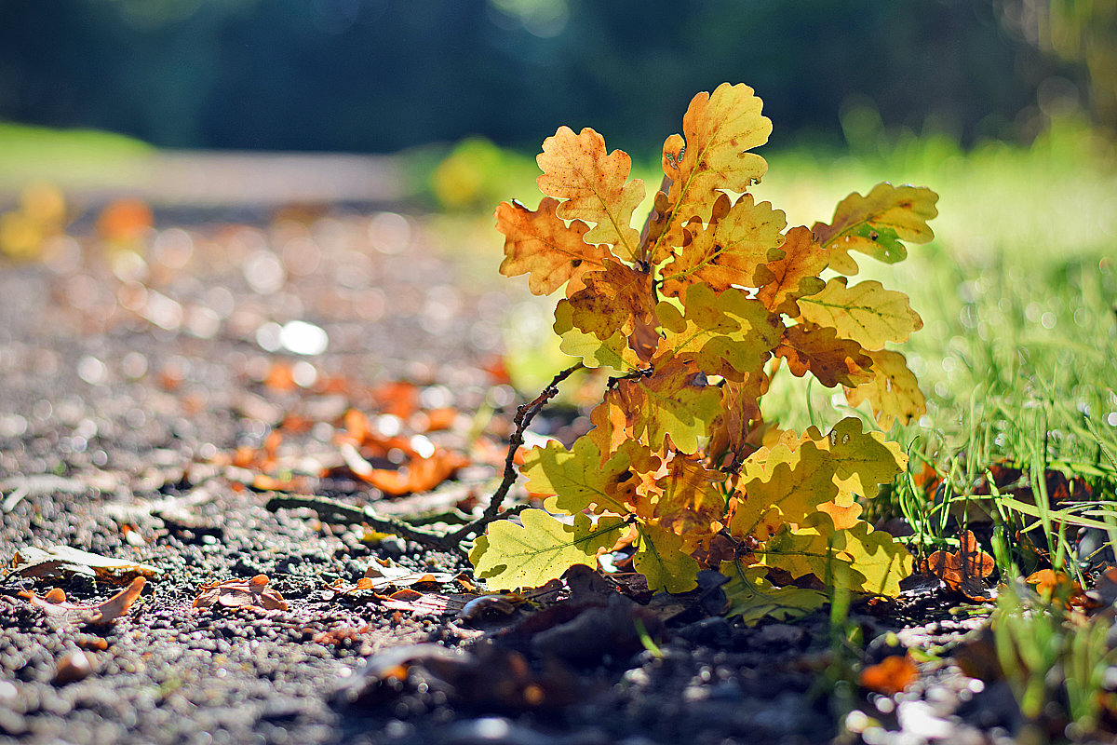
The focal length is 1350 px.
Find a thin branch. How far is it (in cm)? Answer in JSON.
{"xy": [430, 536], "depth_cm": 69.9}
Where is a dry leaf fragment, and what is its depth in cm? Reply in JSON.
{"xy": [76, 564], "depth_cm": 67.2}
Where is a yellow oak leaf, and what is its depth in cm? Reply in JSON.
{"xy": [709, 158], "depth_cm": 60.0}
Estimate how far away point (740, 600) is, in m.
0.601
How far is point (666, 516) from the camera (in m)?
0.601
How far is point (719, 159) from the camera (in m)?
0.599
